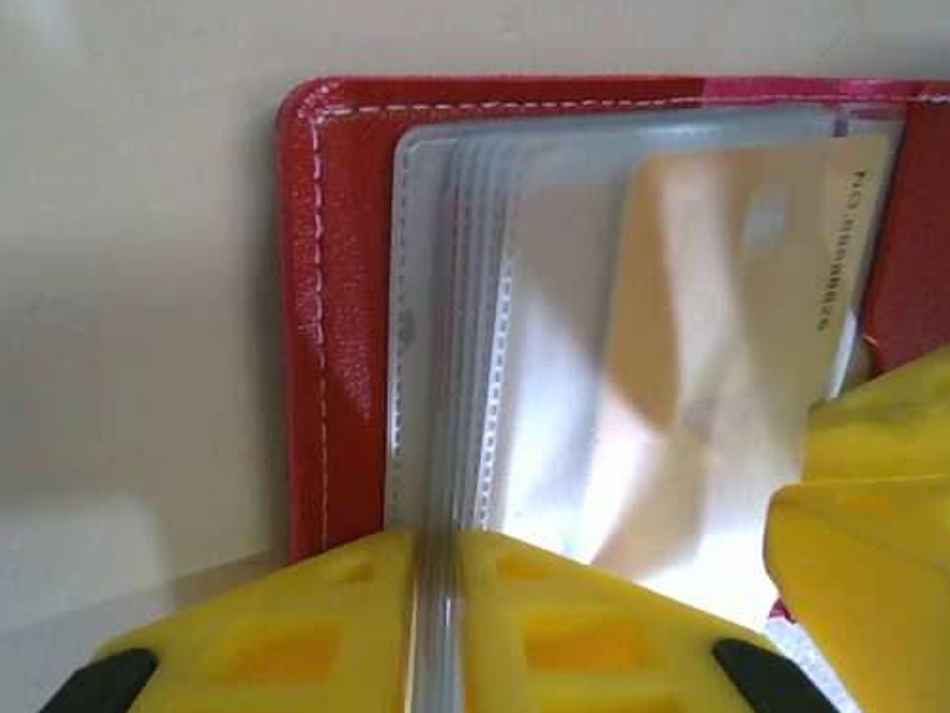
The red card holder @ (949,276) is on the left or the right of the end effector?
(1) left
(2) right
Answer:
2
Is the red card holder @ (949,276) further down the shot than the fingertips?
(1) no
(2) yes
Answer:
1
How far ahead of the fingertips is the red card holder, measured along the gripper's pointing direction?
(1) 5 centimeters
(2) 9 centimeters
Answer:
1
